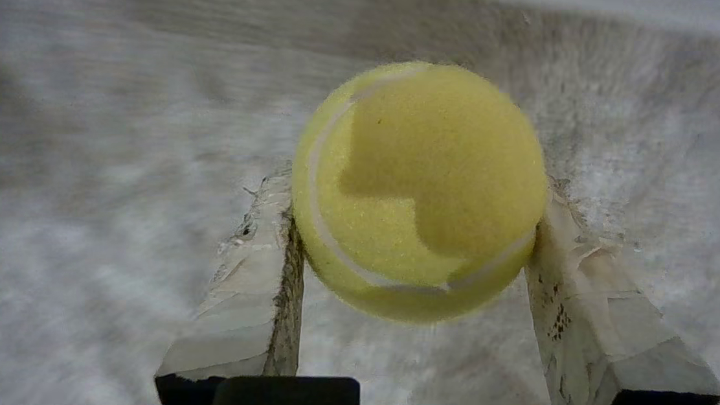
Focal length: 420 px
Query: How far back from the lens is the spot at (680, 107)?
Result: 15.3 cm
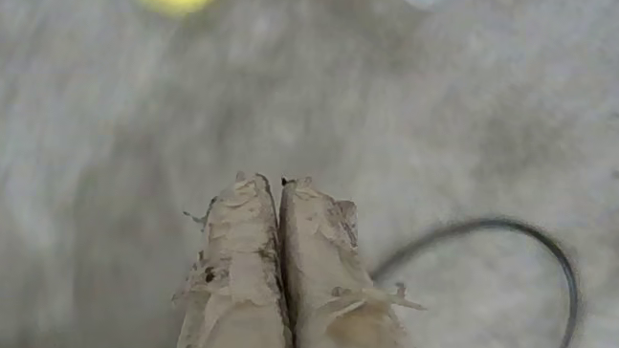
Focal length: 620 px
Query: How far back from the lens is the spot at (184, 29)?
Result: 42.9 cm
